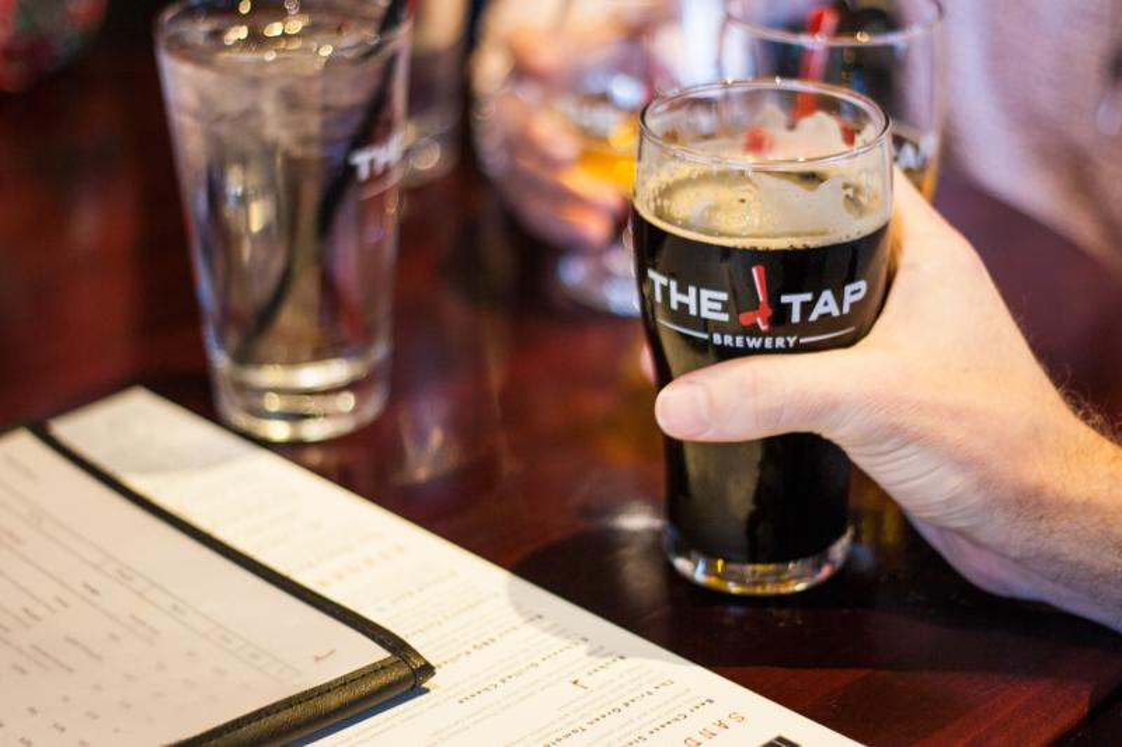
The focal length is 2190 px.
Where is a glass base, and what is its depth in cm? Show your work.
Position in the image: (758, 571)
Opposite edges: (675, 568), (839, 568)
Span in the image = 839 − 675 = 164 px
Real span ≈ 5.3 cm
Distance from the camera = focal length × real span ÷ span in the image = 2190 × 5.3 ÷ 164 = 70.8 cm
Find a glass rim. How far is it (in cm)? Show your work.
Position in the image: (766, 87)
Opposite edges: (640, 124), (889, 121)
Span in the image = √((889 − 640)² + (124 − 121)²) = 249 px
Real span ≈ 7.9 cm
Distance from the camera = focal length × real span ÷ span in the image = 2190 × 7.9 ÷ 249 = 69.5 cm
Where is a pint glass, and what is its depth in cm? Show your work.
Position in the image: (759, 289)
Opposite edges: (751, 592), (763, 83)
Span in the image = √((763 − 751)² + (592 − 83)²) = 509 px
Real span ≈ 15.8 cm
Distance from the camera = focal length × real span ÷ span in the image = 2190 × 15.8 ÷ 509 = 68.0 cm
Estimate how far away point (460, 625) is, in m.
0.686
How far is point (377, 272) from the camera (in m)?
0.825
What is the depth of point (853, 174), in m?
0.664
